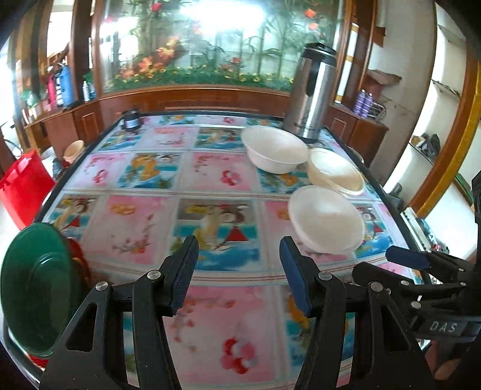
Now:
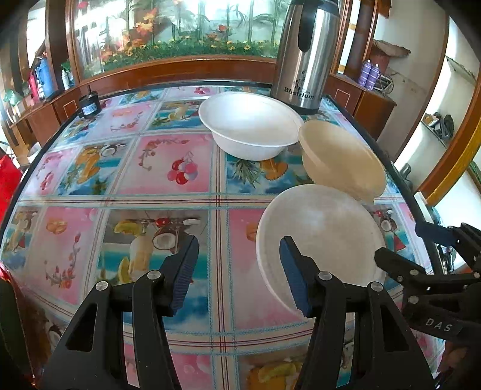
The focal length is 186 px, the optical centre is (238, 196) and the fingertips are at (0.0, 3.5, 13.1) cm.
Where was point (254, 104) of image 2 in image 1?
[276, 136]
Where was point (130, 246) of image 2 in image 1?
[201, 221]
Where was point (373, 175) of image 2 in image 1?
[357, 183]
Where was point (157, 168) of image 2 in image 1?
[211, 174]
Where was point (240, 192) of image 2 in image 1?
[270, 192]
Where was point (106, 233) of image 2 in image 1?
[179, 213]
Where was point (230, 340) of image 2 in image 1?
[277, 274]
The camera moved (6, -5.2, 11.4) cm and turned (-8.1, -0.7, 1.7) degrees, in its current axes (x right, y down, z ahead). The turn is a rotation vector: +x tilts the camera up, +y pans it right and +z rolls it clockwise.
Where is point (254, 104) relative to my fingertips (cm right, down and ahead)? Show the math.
In image 1: (276, 136)
Lens distortion: small
Without the rotation = (276, 136) rotated by (8.1, 0.7, -1.7) degrees = (278, 104)
Shift in x = 278 − 254 = 24 px
Pixels from centre = 278 − 238 = 40 px
Depth = (focal length × move right − pixels from centre × move ahead) / shift = (186 × 6 − 40 × 11.4) / 24 = (1116 − 456) / 24 = 660 / 24 = 27.5 cm
Right of the camera ≈ 2.7 cm
Down from the camera ≈ -14.8 cm
From the fingertips = (right, down, depth) − fingertips = (2.7, -14.8, 27.5) − (0.0, 3.5, 13.1) = (2.7, -18.3, 14.4) cm
Between the fingers? no
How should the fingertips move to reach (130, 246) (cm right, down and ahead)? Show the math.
In image 1: (201, 221)
Lens distortion: too large to triangulate
Estimated depth ≈ 16.4 cm
Right of the camera ≈ -11.1 cm
Down from the camera ≈ 5.2 cm
From the fingertips = (right, down, depth) − fingertips = (-11.1, 5.2, 16.4) − (0.0, 3.5, 13.1) = (-11.1, 1.7, 3.3) cm
Between the fingers? no
